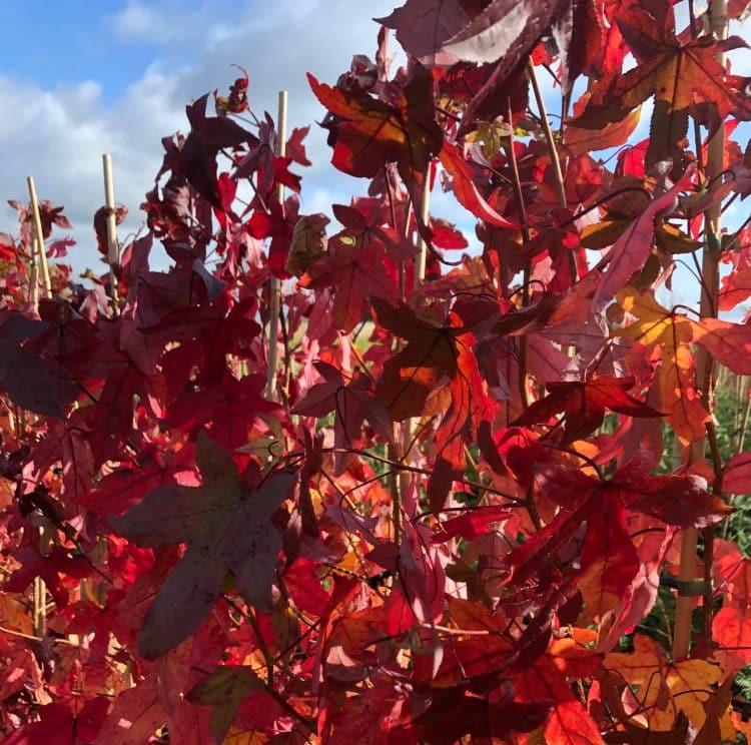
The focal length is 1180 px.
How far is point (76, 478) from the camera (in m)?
0.928
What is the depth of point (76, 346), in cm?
85.0
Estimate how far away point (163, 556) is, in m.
0.821
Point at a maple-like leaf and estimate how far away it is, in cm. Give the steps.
Location: (210, 543)
Edges: (152, 657), (236, 469)
Size in the image = sqrt((236 - 152)^2 + (657 - 469)^2) = 206 px
Real size ≈ 12.0 cm
Distance from the camera = focal length * real size / size in the image = 1180 * 12.0 / 206 = 68.7 cm
